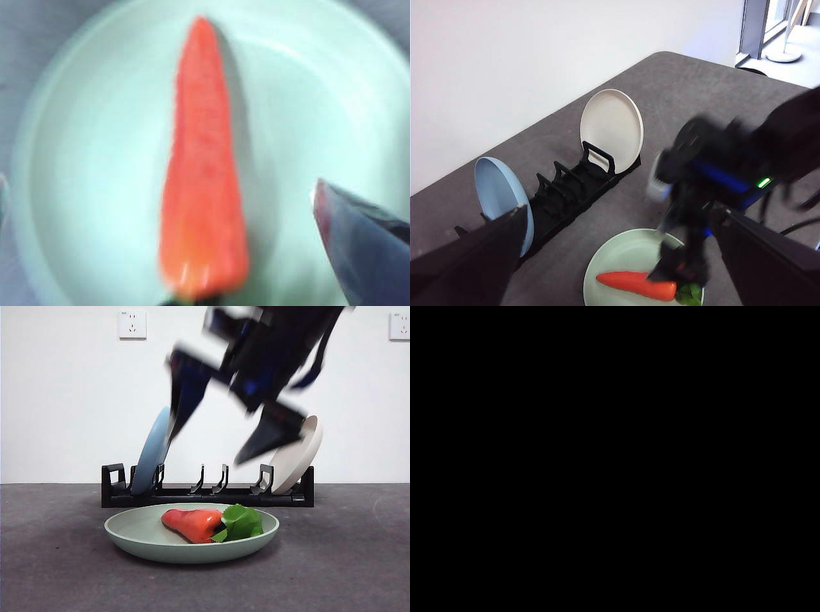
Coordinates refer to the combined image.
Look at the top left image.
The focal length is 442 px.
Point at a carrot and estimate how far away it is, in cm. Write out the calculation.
Location: (205, 166)
Opposite edges: (179, 59), (208, 296)
Size in pixels = sqrt((208 - 179)^2 + (296 - 59)^2) = 239 px
Real size ≈ 11.2 cm
Depth = focal length * real size / size in pixels = 442 * 11.2 / 239 = 20.7 cm
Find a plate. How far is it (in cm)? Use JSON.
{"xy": [95, 156], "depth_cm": 24.8}
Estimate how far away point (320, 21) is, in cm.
21.6
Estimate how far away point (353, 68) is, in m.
0.212
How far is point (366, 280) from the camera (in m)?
0.100
